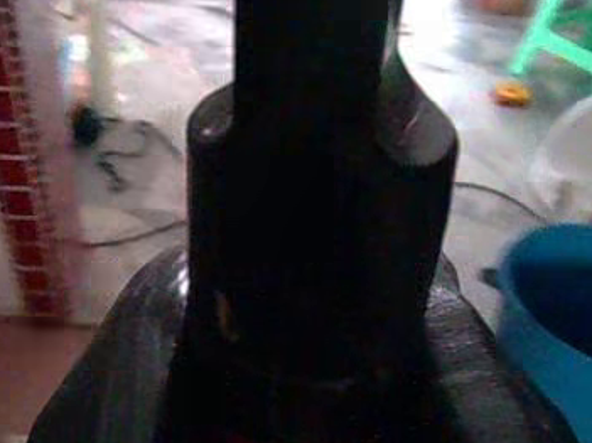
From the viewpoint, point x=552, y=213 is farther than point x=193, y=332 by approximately 126.6 centimeters.
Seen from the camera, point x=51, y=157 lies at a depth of 89.5 centimeters.
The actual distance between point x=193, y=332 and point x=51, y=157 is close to 89.0 centimeters.
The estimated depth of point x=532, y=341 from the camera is 81.4 centimeters.
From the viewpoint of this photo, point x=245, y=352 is 6.3 centimeters away.
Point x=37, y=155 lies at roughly 84.2 centimeters from the camera.
